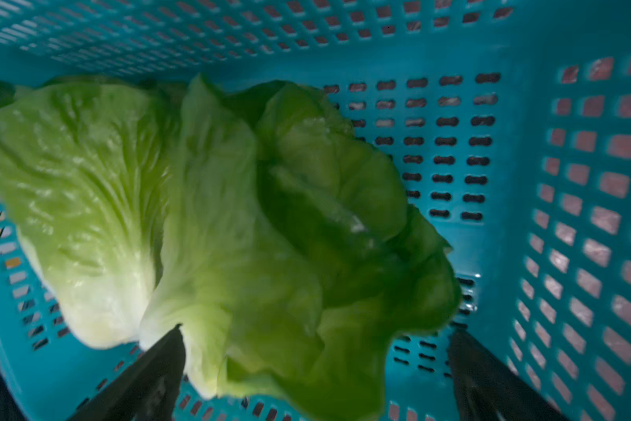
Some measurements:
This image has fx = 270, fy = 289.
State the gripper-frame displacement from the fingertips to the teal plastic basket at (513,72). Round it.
0.09 m to the right, then 0.08 m up, then 0.06 m forward.
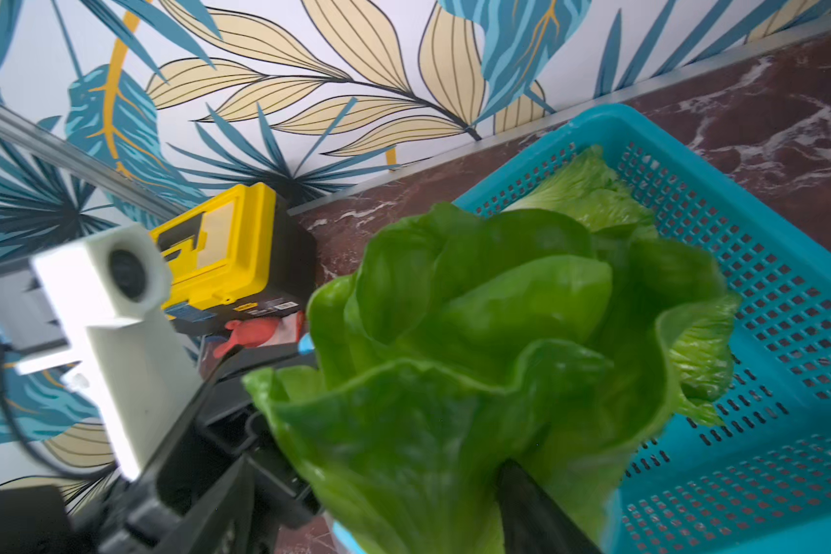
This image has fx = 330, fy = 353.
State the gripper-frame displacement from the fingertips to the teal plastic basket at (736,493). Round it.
0.29 m to the right, then 0.16 m down, then 0.10 m forward.
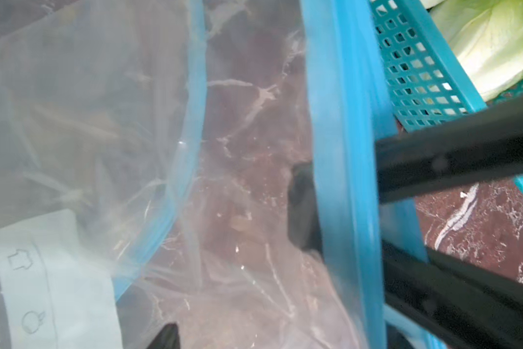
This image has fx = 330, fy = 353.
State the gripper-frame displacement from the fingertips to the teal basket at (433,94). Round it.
0.11 m to the right, then 0.02 m up, then 0.15 m forward.
